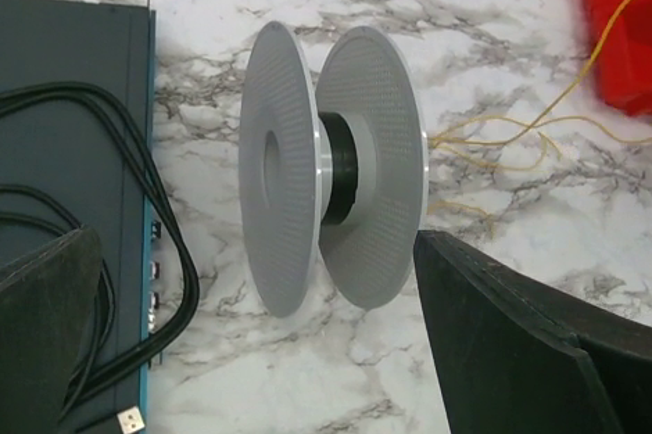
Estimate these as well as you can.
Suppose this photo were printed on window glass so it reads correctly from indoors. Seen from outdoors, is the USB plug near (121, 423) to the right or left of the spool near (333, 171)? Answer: Right
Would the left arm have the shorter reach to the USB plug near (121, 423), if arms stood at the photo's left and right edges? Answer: Yes
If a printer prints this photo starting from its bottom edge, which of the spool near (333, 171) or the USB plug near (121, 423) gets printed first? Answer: The USB plug
